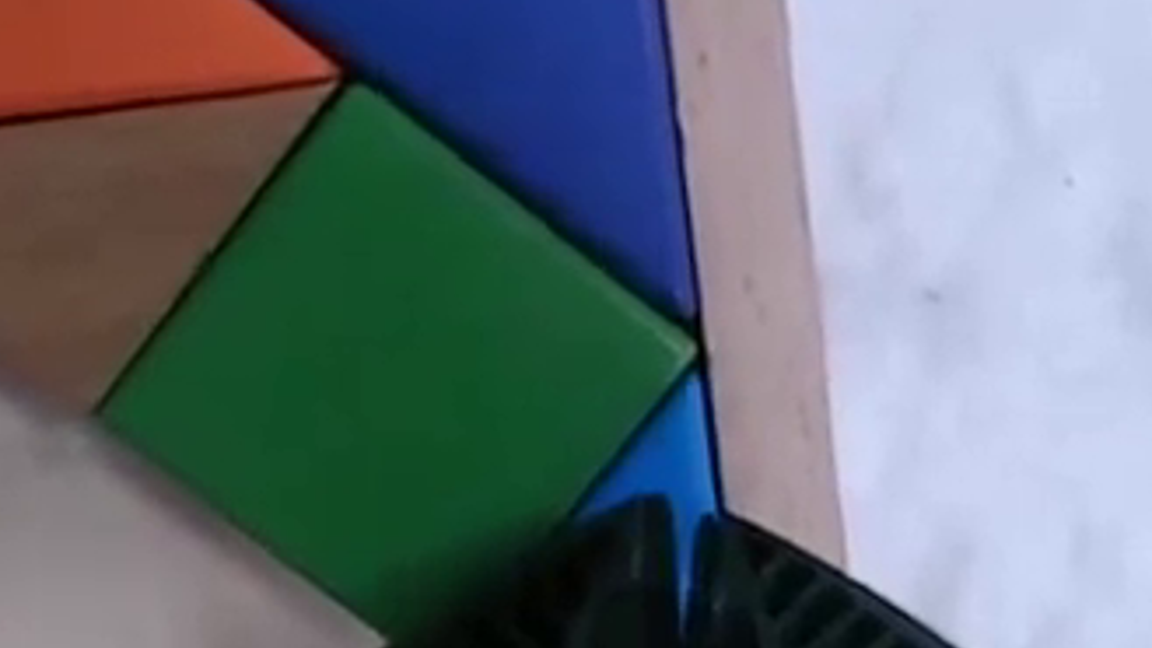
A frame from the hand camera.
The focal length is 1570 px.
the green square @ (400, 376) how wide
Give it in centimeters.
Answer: Something like 3.6cm.
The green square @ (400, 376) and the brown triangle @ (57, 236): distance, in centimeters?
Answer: About 3.0cm.
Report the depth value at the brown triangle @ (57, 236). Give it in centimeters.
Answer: Close to 13.1cm.
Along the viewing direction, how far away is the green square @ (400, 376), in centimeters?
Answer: 13.4cm.
